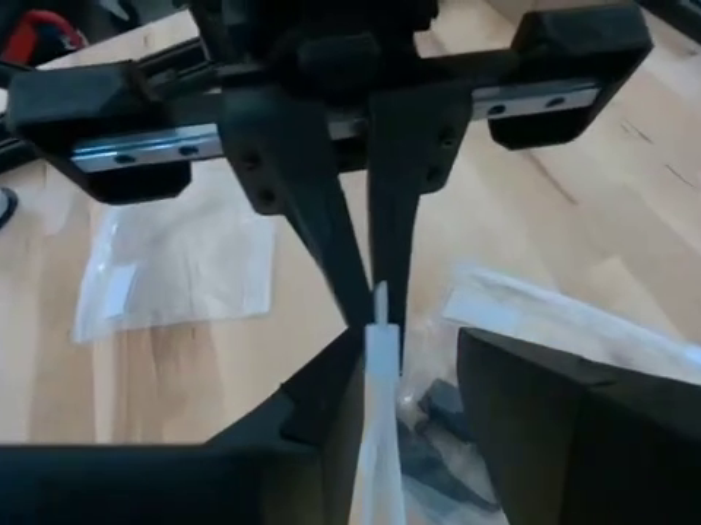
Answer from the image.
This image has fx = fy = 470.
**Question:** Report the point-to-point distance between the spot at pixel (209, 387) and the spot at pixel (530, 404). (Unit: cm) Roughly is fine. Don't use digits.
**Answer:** Twenty-seven centimetres.

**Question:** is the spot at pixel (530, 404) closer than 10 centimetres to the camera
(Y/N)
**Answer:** Y.

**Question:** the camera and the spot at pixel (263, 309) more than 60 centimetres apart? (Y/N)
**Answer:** N.

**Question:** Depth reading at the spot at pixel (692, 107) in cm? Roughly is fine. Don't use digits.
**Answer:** Thirty-five centimetres.

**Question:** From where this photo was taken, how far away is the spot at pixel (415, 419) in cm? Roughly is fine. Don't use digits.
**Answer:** Twenty-seven centimetres.

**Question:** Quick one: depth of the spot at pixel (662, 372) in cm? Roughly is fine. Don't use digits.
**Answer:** Twenty-five centimetres.

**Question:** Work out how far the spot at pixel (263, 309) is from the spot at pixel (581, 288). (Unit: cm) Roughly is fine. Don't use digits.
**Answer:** Twenty-one centimetres.

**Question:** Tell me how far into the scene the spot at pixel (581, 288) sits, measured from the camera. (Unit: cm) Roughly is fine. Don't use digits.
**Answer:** Twenty-nine centimetres.

